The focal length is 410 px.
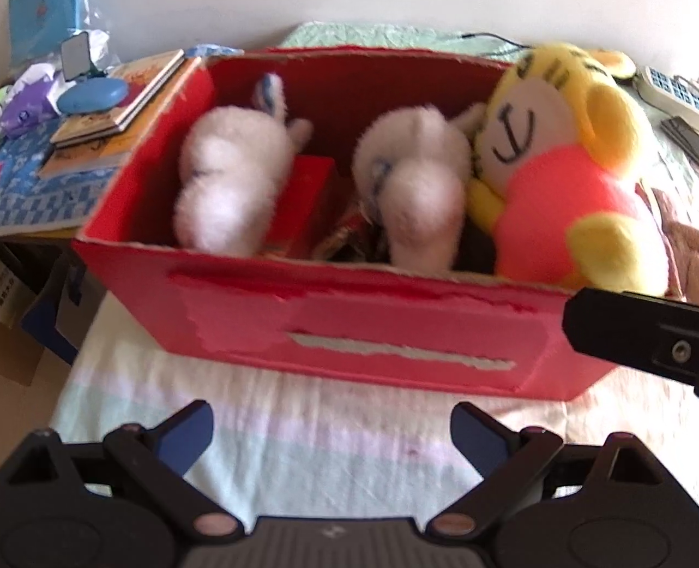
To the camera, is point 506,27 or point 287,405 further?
point 506,27

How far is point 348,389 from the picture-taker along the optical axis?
25.3 centimetres

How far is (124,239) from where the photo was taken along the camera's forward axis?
202 millimetres

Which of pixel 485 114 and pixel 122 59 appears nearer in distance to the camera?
pixel 485 114

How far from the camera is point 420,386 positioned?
243 millimetres

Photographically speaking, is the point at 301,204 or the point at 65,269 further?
the point at 65,269

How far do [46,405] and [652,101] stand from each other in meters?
1.714

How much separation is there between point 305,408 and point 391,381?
0.189 ft

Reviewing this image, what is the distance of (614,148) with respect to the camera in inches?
5.72

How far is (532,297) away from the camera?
145mm

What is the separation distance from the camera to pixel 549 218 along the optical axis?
0.562 feet

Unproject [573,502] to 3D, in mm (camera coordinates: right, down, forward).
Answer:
(41, 39, 57)

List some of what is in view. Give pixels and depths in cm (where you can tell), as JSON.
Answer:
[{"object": "red cardboard box", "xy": [379, 327], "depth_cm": 18.4}, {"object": "power strip", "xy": [679, 97]}, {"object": "yellow tiger plush", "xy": [564, 185], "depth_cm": 16.7}, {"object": "low table", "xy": [13, 201], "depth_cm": 39.9}]

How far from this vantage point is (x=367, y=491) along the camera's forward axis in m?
0.218

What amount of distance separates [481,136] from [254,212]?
14.5cm

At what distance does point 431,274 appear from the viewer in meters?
0.147

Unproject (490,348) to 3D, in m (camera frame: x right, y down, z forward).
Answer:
(0.069, 0.031, 0.187)

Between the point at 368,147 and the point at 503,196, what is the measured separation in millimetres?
85
